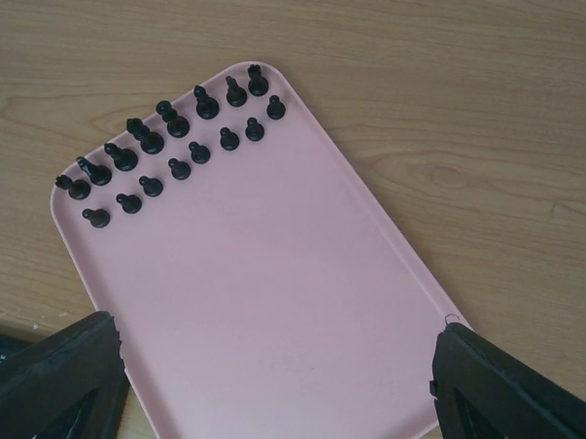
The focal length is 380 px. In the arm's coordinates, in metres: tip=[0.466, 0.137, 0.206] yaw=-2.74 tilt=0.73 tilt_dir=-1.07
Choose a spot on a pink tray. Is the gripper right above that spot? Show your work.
Pink tray: pixel (278, 312)
Spot straight below the gripper: (304, 322)
Gap right in the image: about -0.019 m
Gap up in the image: about 0.007 m
Image right, in the arm's axes = (cos(yaw), sin(yaw)) = (cos(-2.74), sin(-2.74)) = (-0.920, -0.391)
Image up, in the arm's axes = (-sin(yaw), cos(yaw)) = (0.391, -0.920)
Move = gap right * image right + gap up * image up = -0.019 * (-0.920, -0.391) + 0.007 * (0.391, -0.920) = (0.020, 0.001) m
Goal = tip + move = (0.466, 0.137) + (0.020, 0.001) = (0.486, 0.138) m
Distance to move = sqrt(0.020^2 + 0.001^2) = 0.02002 m
Lined up (within 0.02 m)? 0.02002 >= 0.02, so no
